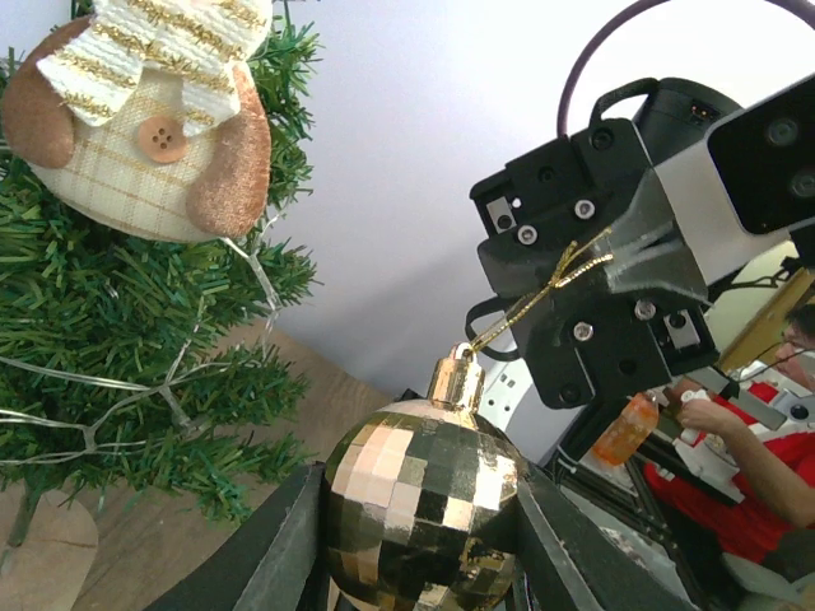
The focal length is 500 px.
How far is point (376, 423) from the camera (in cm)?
8.7
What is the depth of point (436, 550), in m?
0.072
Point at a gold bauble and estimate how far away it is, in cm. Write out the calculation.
Position in the image: (420, 508)
Edge pixels: (326, 477), (518, 477)
Apparent span = 518 − 326 = 192 px
Actual span ≈ 3.1 cm
Depth = focal length × actual span / apparent span = 500 × 3.1 / 192 = 8.1 cm
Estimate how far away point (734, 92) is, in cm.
69.6
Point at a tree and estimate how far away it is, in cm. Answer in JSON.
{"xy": [99, 302], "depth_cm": 21.5}
